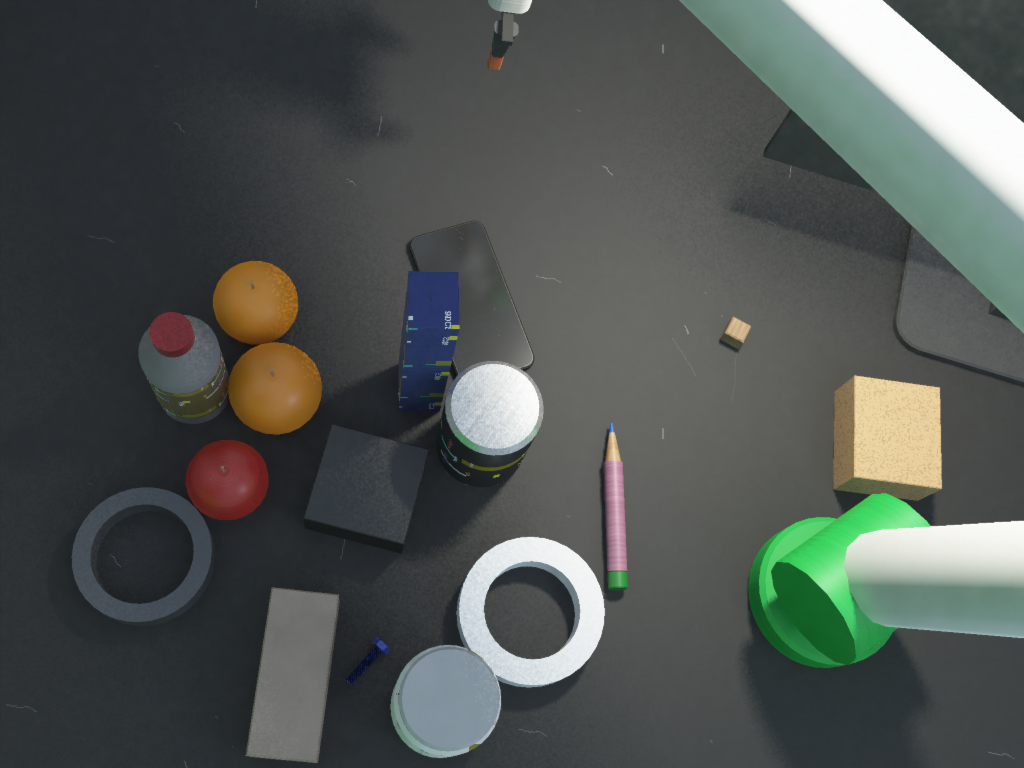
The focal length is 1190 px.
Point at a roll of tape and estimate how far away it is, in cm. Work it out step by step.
Position in the image: (577, 588)
Edge pixels: (479, 559), (583, 663)
Span in the image = sqrt((583 - 479)**2 + (663 - 559)**2) = 147 px
Actual span ~ 11.3 cm
Depth = focal length * actual span / span in the image = 1190 * 11.3 / 147 = 91.5 cm
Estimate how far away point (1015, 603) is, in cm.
67.2
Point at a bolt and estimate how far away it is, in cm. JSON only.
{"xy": [368, 660], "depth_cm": 91.2}
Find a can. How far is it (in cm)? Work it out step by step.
Position in the image: (488, 423)
Edge pixels: (443, 409), (533, 439)
Span in the image = sqrt((533 - 443)**2 + (439 - 409)**2) = 95 px
Actual span ~ 7.0 cm
Depth = focal length * actual span / span in the image = 1190 * 7.0 / 95 = 87.7 cm
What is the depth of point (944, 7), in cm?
77.8
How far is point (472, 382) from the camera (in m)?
0.887
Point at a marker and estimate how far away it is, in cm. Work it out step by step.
Position in the image: (615, 516)
Edge pixels: (611, 423), (618, 589)
Span in the image = sqrt((618 - 611)**2 + (589 - 423)**2) = 166 px
Actual span ~ 13.9 cm
Depth = focal length * actual span / span in the image = 1190 * 13.9 / 166 = 99.6 cm
